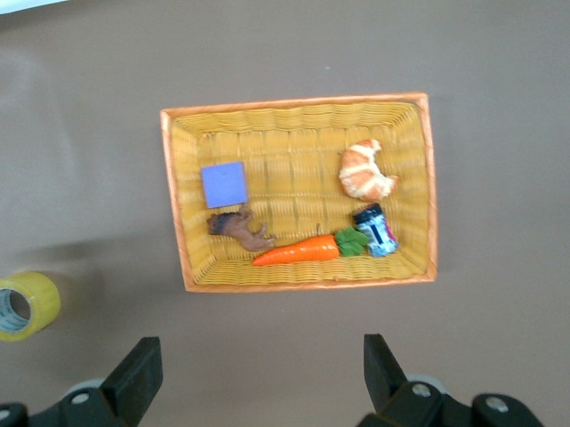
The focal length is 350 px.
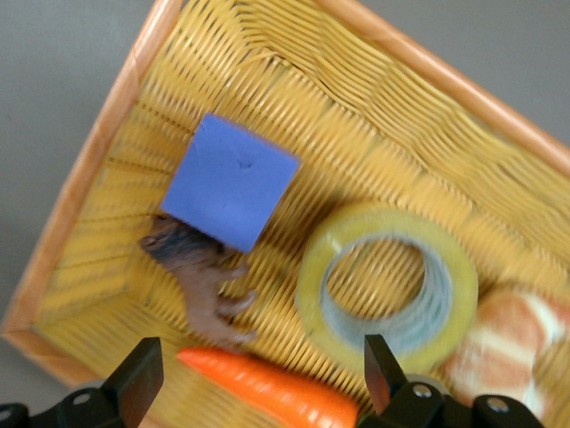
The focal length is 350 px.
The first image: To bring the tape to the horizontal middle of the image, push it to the right.
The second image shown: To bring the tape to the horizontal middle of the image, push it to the left.
